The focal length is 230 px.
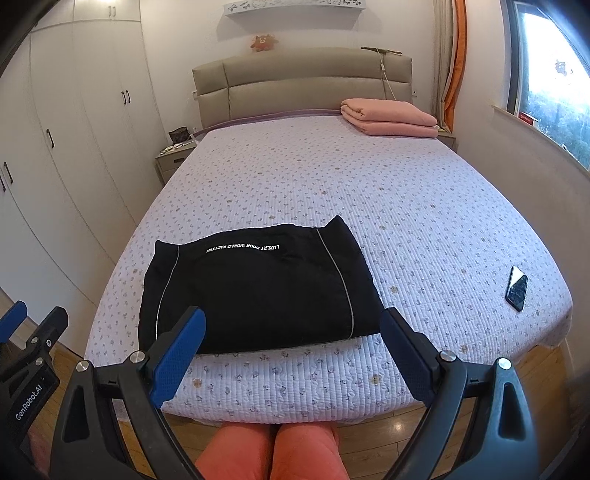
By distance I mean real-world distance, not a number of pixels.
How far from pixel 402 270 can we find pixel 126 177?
6.383ft

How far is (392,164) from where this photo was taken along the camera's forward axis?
3.146 ft

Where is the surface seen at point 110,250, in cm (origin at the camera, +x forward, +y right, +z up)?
(124.2, -132.4, -4.6)

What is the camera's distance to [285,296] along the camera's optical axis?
0.410 m

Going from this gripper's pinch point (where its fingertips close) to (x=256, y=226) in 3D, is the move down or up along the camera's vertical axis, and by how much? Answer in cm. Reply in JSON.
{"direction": "up", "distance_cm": 9.1}

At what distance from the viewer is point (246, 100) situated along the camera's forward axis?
62.65 inches

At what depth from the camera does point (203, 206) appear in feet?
2.703

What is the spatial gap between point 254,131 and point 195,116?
0.897m

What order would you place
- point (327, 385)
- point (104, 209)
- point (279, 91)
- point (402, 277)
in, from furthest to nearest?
point (279, 91), point (104, 209), point (402, 277), point (327, 385)

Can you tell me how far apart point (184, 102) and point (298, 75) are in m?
1.122

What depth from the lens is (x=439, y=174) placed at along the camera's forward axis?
0.894 metres

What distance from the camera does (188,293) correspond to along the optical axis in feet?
1.437

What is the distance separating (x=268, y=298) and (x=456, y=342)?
427 mm

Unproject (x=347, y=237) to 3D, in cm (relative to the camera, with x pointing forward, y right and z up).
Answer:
(52.3, 12.3, 1.5)

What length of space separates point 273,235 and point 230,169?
0.655 metres

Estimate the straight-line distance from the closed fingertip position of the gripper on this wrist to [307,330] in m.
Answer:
0.279

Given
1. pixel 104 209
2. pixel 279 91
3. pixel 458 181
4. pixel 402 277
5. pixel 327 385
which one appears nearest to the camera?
pixel 327 385

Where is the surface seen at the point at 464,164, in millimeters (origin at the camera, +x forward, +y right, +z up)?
(996, 989, 464)

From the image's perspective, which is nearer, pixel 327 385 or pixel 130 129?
pixel 327 385

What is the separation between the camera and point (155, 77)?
1448 mm

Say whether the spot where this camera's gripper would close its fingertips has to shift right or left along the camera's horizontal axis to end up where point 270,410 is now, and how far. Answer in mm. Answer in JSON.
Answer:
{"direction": "left", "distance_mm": 47}

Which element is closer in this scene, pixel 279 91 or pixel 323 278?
pixel 323 278

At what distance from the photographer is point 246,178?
94.7 centimetres

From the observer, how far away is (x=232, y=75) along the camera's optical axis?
1.456m

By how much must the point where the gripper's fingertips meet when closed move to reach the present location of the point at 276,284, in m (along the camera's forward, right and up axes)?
(0.302, -0.036, -0.042)

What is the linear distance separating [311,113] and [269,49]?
0.725m
